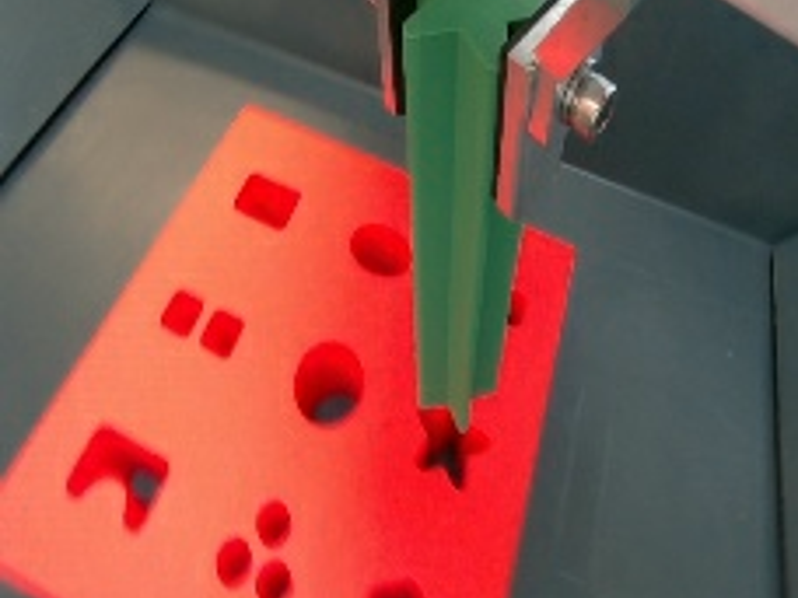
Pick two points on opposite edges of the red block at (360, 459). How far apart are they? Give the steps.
Real size ≈ 22.5 cm
Opposite edges: (94, 340), (519, 531)
Size in the image = √((519 - 94)² + (531 - 340)²) = 466 px
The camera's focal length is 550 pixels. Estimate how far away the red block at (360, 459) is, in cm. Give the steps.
Distance = focal length · real size / size in the image = 550 · 22.5 / 466 = 26.6 cm
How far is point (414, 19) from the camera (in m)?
0.128
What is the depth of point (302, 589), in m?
0.235
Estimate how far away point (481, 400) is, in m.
0.281
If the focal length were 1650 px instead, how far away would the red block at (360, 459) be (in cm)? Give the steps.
Distance = focal length · real size / size in the image = 1650 · 22.5 / 466 = 79.7 cm
